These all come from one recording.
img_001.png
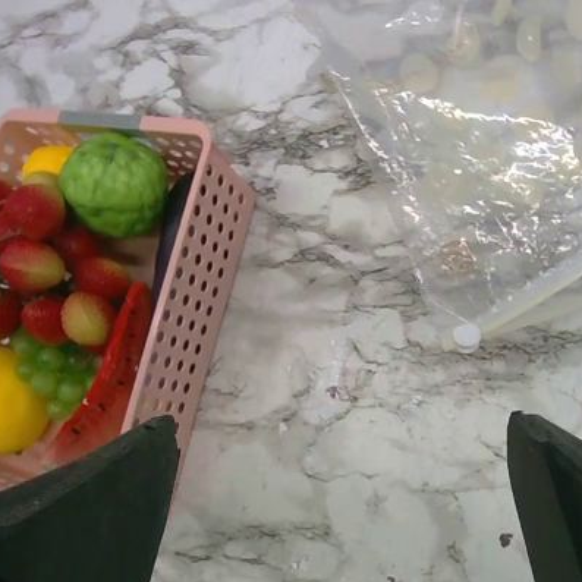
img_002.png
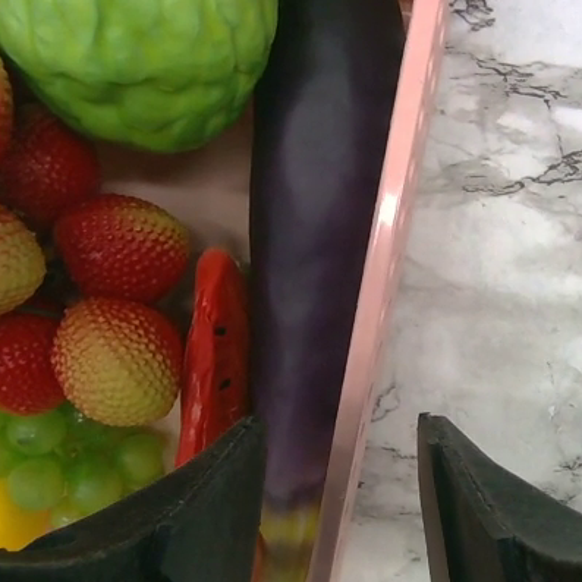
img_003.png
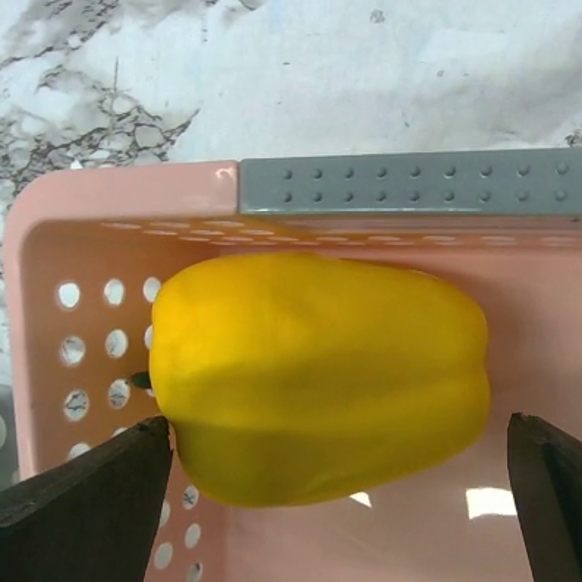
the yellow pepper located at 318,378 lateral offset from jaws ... left by 0.006 m
